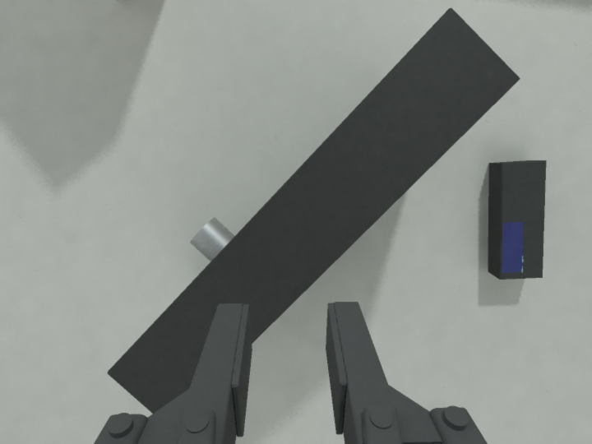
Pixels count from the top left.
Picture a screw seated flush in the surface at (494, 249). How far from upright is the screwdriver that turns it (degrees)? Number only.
90
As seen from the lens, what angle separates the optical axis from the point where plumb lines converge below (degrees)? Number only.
10
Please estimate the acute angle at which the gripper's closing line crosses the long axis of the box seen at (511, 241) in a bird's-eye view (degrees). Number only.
87
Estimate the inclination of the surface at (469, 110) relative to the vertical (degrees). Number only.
90
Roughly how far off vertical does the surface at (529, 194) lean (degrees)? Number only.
90
